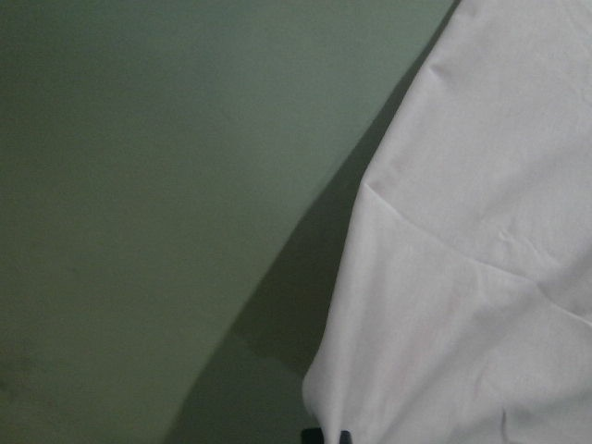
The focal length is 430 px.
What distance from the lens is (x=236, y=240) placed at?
0.218 meters

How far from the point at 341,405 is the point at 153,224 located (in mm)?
124

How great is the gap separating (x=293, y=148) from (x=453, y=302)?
0.115 m

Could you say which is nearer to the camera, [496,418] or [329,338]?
[329,338]

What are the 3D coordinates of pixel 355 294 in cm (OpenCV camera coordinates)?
(2.7, 3.2, 19.6)

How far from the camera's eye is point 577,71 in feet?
0.775

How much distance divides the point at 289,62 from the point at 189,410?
0.183 meters

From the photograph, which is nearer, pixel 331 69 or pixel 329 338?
pixel 329 338

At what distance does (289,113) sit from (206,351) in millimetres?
128

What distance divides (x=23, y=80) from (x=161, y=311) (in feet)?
0.444

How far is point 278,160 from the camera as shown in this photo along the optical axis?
222mm

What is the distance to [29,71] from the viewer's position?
216 mm

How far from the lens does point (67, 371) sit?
208mm

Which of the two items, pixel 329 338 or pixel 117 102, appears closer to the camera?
pixel 329 338

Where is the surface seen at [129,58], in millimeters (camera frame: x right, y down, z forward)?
(-85, -85, 220)

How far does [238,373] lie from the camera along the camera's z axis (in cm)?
21.3

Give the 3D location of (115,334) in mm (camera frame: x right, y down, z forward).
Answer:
(-89, 54, 211)

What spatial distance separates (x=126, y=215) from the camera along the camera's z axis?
0.215 m

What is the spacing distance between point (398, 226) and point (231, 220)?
0.282 ft

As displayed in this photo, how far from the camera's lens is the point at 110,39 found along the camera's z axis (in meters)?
0.220

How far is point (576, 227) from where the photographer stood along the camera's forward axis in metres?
0.229
